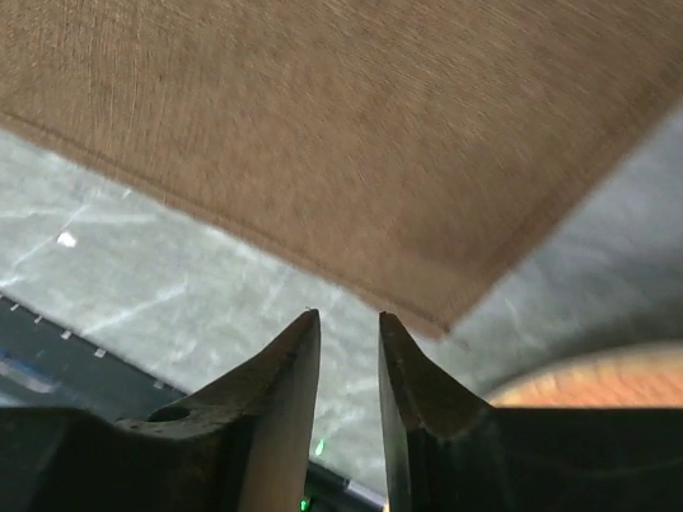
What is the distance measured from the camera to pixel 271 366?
0.101 meters

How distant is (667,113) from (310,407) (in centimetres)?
12.8

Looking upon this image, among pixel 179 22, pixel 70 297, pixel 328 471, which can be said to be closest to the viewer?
pixel 179 22

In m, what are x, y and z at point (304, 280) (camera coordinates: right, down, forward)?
(-0.015, 0.010, 0.212)

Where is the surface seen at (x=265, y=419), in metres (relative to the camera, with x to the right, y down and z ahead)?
(-0.012, 0.026, 0.079)

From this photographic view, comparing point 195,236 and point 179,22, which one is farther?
point 195,236

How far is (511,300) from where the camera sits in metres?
0.190

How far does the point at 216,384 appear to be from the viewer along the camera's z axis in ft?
0.305

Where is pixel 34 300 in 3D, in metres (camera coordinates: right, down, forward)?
(-0.165, 0.024, 0.275)

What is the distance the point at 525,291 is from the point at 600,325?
3.3 centimetres

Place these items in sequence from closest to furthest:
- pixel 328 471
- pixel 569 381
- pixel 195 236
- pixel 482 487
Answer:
1. pixel 482 487
2. pixel 569 381
3. pixel 195 236
4. pixel 328 471

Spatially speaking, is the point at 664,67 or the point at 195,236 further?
the point at 195,236

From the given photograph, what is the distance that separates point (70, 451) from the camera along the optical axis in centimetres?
3.5

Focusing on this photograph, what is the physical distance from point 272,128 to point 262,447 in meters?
0.118

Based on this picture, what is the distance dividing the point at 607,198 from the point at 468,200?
43mm

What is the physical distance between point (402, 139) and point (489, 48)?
3.7 centimetres

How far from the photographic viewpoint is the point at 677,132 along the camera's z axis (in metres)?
0.136

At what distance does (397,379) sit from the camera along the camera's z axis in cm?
9.3

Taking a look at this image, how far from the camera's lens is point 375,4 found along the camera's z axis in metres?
0.137

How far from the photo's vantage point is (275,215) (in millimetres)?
193

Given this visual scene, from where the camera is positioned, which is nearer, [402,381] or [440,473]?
[440,473]

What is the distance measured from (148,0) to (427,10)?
0.084 meters

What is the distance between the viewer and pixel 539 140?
0.486 feet
